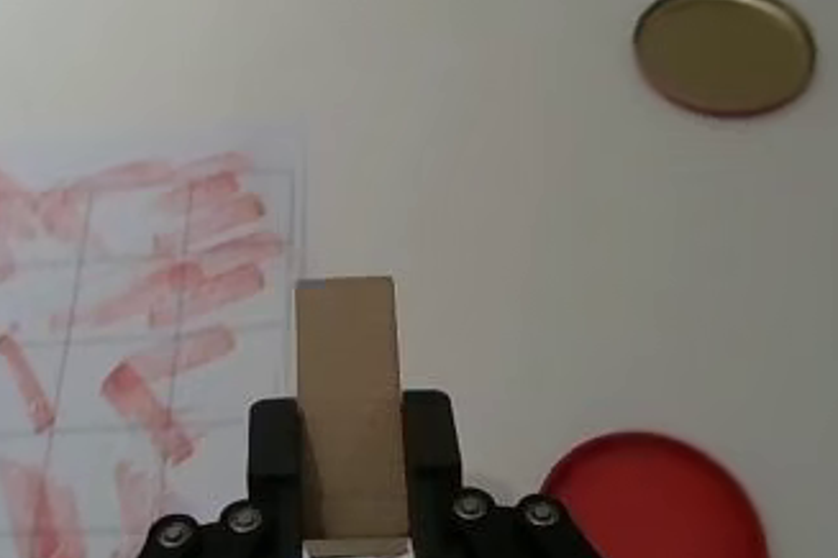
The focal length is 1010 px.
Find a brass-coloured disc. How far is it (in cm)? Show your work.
Pixel: (723, 47)
Edges: (634, 49), (816, 49)
Span in the image = 816 - 634 = 182 px
True span: about 6.6 cm
Depth = focal length * true span / span in the image = 1010 * 6.6 / 182 = 36.6 cm
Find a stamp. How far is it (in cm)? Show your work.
Pixel: (349, 382)
Edges: (345, 277), (356, 553)
Span in the image = sqrt((356 - 345)^2 + (553 - 277)^2) = 276 px
True span: about 4.2 cm
Depth = focal length * true span / span in the image = 1010 * 4.2 / 276 = 15.4 cm
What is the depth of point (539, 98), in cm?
38.6
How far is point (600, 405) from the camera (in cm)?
31.2
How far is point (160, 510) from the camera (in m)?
0.31
